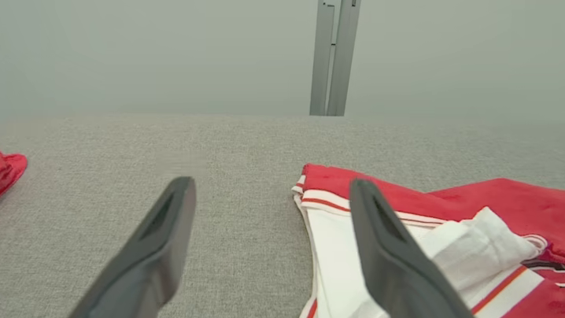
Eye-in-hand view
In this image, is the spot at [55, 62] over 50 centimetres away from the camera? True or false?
true

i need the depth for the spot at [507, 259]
Somewhere near 24.4 centimetres.

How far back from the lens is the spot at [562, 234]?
The depth is 30.5 centimetres.

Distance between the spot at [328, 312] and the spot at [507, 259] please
My estimate is 11.8 centimetres.

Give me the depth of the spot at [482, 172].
Roughly 39.6 centimetres from the viewpoint.

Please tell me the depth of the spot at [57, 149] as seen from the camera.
It's roughly 41.3 centimetres from the lens.

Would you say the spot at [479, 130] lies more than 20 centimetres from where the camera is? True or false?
true

